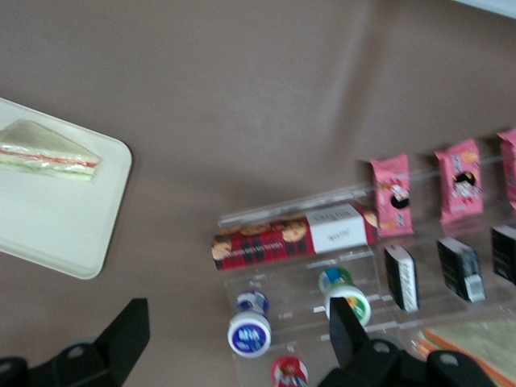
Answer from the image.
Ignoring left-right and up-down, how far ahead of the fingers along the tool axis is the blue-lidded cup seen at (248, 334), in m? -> 0.225 m
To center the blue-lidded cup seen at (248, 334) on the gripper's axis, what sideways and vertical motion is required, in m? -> 0.008 m left, 0.157 m down
